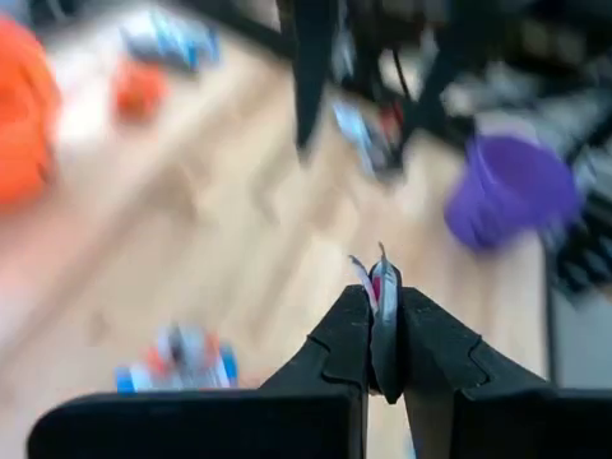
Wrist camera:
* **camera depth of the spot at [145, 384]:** 33.7 centimetres.
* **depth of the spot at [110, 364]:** 35.2 centimetres.
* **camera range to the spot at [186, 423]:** 3.6 centimetres.
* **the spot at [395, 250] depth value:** 50.4 centimetres.
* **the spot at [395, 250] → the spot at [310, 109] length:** 36.3 centimetres.
